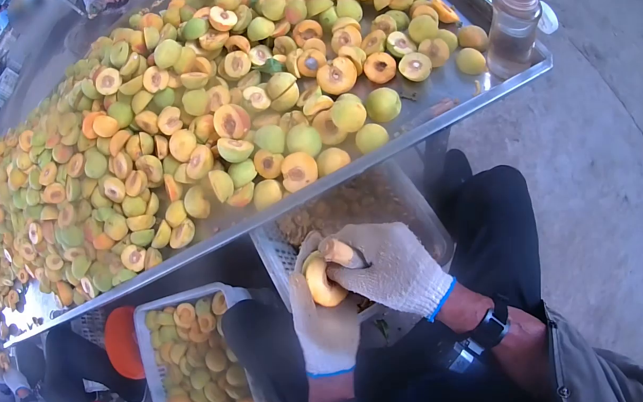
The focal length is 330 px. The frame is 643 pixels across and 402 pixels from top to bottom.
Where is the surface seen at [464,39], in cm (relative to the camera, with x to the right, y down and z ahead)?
(29.5, -32.2, 55.9)

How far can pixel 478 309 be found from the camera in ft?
1.033

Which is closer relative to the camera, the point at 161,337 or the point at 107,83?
the point at 107,83

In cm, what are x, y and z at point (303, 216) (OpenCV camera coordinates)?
(-5.4, 4.6, 97.2)

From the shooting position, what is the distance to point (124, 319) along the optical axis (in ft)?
2.960

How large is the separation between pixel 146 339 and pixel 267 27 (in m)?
0.893

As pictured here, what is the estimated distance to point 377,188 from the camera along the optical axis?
3.027ft

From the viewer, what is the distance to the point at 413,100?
58.2 cm

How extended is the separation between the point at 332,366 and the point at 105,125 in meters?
0.652

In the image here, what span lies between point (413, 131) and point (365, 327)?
2.013ft

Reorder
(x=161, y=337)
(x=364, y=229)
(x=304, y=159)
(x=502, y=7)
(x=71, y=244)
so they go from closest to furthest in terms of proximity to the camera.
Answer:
1. (x=364, y=229)
2. (x=502, y=7)
3. (x=304, y=159)
4. (x=71, y=244)
5. (x=161, y=337)

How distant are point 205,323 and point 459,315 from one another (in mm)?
660

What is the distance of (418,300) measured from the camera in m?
0.323

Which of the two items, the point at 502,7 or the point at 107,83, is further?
the point at 107,83

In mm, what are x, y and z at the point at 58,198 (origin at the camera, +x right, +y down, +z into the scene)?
(-677, -2, 640)

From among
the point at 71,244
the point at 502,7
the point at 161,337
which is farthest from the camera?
the point at 161,337

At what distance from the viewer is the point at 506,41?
454 mm

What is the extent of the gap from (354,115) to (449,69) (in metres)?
0.242

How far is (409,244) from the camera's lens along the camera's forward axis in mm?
341

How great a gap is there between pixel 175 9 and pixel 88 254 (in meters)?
0.662

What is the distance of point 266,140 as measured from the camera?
1.937 feet

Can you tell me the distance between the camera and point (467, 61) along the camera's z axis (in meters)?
0.551

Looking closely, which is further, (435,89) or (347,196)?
(347,196)
